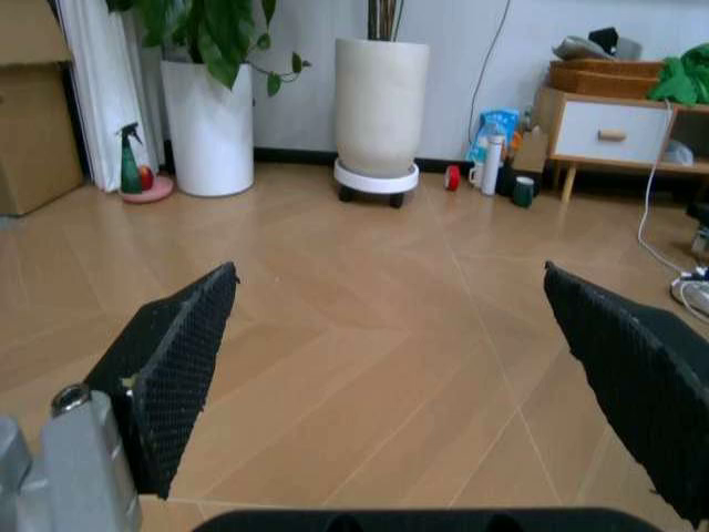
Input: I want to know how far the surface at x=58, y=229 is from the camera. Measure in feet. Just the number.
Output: 4.2
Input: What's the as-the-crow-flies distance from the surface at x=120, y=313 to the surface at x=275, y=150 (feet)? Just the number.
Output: 4.2
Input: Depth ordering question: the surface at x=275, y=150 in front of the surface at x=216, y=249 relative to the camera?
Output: No.
